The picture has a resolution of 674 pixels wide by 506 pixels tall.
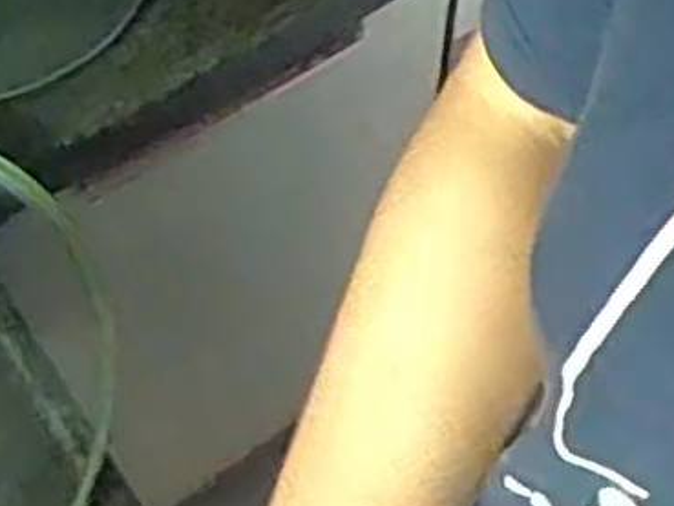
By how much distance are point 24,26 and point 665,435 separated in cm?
58.3

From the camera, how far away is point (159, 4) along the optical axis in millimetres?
786

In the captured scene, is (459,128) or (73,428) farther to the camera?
(73,428)

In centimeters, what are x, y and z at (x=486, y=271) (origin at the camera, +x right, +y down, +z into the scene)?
(4.5, 0.5, 37.8)

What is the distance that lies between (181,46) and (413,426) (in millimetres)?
436

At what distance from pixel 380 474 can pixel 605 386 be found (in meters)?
0.117

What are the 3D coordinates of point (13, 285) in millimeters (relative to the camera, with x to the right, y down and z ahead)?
(-241, 25, 910)

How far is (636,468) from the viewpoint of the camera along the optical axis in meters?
0.304

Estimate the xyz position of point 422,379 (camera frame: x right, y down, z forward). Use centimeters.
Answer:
(2.6, 3.8, 38.5)

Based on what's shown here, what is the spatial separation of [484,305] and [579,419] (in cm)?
7.9

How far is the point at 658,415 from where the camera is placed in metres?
0.279

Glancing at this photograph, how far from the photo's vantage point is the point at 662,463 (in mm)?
291

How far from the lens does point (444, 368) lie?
0.384 m

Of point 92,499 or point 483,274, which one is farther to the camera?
point 92,499

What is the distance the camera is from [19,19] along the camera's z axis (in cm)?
76.6

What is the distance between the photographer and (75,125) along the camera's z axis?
717 mm

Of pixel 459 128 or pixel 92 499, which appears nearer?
pixel 459 128

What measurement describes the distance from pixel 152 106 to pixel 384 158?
35.6 centimetres

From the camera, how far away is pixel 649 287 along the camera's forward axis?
0.252 meters

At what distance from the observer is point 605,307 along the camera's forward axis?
0.880 ft
